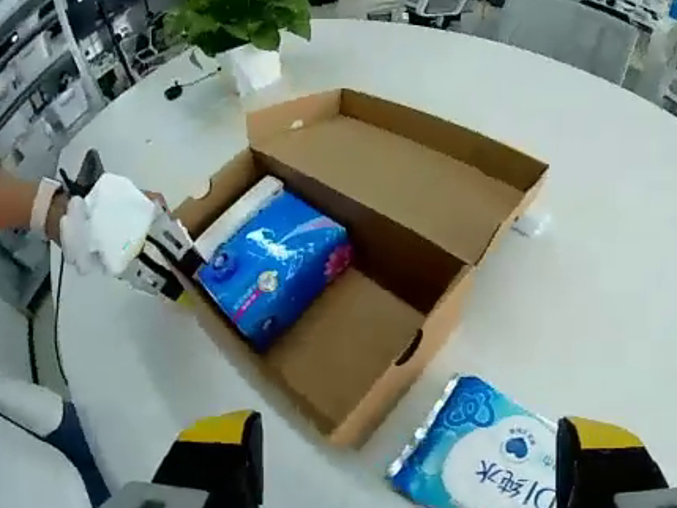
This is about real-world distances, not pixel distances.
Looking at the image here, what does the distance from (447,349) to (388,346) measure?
5.3 cm

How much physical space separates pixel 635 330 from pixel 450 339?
20.1 centimetres

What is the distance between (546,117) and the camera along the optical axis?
1.501 ft

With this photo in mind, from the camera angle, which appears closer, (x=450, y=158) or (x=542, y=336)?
(x=542, y=336)

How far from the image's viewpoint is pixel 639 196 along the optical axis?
1.050 ft

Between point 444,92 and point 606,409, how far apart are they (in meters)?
0.568

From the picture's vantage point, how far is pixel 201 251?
12.82 inches

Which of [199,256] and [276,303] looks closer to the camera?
[276,303]

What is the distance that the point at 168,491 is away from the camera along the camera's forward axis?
0.058 m

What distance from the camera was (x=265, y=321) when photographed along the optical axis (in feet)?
0.936

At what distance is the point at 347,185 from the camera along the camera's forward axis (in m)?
0.299

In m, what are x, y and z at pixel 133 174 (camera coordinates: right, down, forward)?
(-0.476, -0.184, 0.644)

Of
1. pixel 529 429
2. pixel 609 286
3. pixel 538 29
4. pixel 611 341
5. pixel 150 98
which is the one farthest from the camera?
pixel 150 98

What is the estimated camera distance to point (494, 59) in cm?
63.5

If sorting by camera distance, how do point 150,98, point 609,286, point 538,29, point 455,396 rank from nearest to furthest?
1. point 455,396
2. point 609,286
3. point 538,29
4. point 150,98

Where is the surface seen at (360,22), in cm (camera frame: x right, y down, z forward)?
(4.3, -84.1, 99.7)

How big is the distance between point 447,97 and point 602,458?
1.990ft

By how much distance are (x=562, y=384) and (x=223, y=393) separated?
320mm

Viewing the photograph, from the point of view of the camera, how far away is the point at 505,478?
0.148m

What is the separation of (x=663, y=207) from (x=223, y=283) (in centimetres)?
57.0

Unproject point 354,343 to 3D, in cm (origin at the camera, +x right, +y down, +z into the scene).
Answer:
(1.3, 8.1, 29.7)

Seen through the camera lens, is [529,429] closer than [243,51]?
Yes

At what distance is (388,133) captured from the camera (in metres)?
0.395
